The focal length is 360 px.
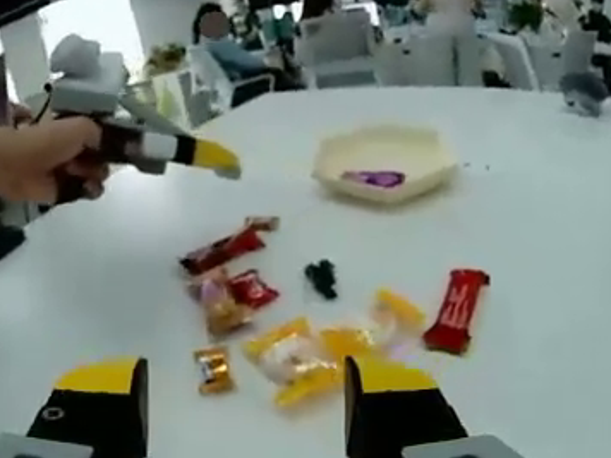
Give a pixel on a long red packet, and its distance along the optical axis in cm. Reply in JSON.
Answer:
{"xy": [227, 249], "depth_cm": 37.8}

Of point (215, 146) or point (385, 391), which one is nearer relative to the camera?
point (385, 391)

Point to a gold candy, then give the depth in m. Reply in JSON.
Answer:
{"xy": [213, 367], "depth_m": 0.245}

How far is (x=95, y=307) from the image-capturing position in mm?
324

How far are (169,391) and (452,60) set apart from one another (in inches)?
91.84

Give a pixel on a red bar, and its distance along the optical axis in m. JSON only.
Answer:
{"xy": [457, 307], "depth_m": 0.259}

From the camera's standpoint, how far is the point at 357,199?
45.4cm

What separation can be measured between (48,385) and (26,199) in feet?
0.540

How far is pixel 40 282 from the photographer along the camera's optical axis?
371 mm

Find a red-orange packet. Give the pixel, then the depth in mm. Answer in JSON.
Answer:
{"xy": [249, 290], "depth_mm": 314}

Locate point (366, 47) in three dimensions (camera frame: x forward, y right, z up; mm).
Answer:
(2112, 429, 1150)

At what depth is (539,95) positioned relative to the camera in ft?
2.571

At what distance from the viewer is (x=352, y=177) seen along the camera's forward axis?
46.2cm

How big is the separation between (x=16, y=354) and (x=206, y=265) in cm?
22.7

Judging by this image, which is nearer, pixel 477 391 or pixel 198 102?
pixel 477 391

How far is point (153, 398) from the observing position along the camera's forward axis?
23.1 centimetres

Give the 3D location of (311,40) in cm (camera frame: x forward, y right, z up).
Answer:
(208.0, 7.1, 118.4)

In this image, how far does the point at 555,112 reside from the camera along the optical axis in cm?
65.0

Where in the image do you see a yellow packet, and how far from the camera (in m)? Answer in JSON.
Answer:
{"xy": [296, 357], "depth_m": 0.234}

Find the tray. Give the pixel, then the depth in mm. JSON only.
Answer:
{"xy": [385, 156], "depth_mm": 531}

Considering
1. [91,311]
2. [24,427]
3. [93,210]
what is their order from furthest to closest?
[93,210] → [91,311] → [24,427]

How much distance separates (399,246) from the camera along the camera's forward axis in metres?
0.361

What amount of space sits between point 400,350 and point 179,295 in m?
0.210
